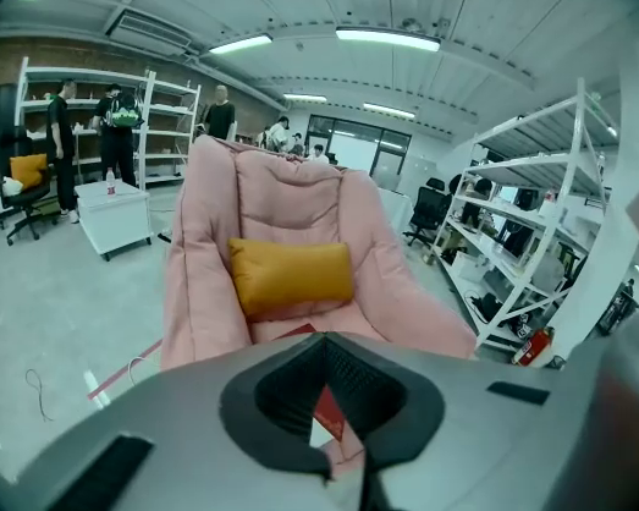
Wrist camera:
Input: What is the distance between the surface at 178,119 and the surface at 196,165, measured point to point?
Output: Approximately 419.5 centimetres.
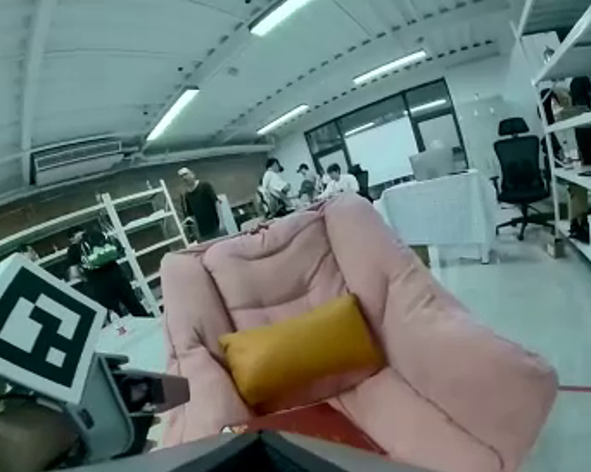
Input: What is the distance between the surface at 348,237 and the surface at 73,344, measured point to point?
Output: Approximately 67.2 centimetres.
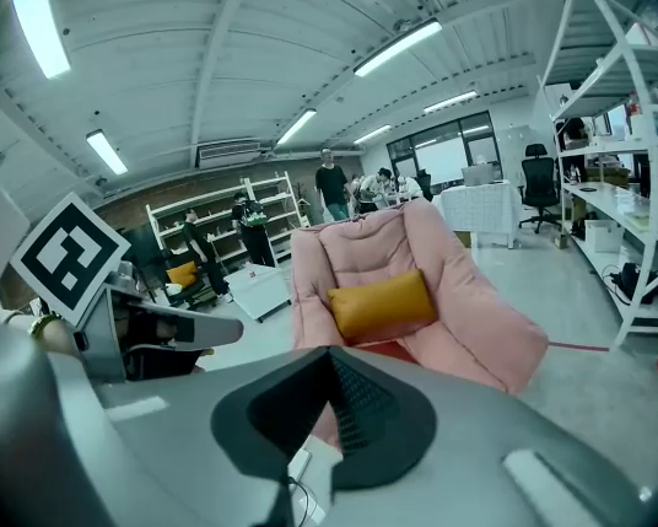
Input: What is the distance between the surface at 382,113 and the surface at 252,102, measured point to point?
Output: Approximately 302.9 centimetres.
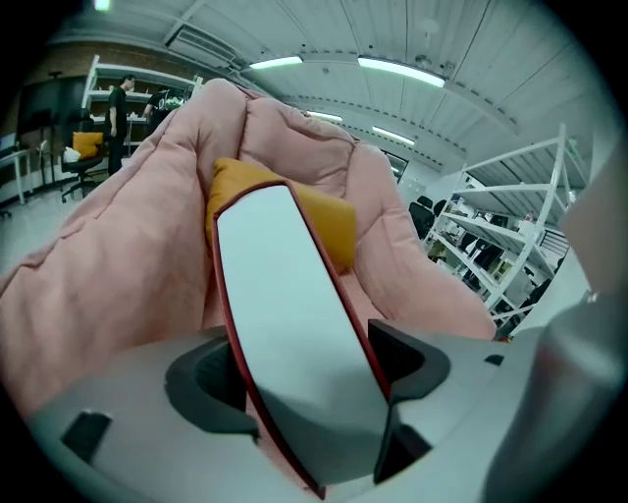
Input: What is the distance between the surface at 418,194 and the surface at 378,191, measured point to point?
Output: Approximately 505.3 centimetres.
